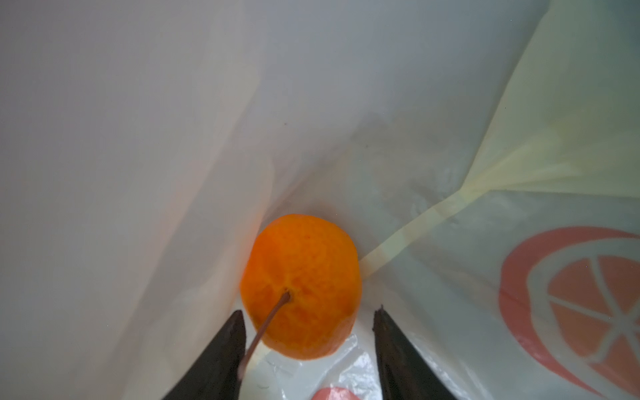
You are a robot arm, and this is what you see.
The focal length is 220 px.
Prompt: What's the horizontal offset of the orange from the tool tip in this view? No need to be exact.
Response: 4 millimeters left.

Prompt: What's the approach-axis offset to the orange from the fingertips? No need to be exact.
Response: 12 millimeters.

Prompt: wrist camera vertical offset from the tool axis to the orange
No need to be exact.
Response: 7 millimeters up.

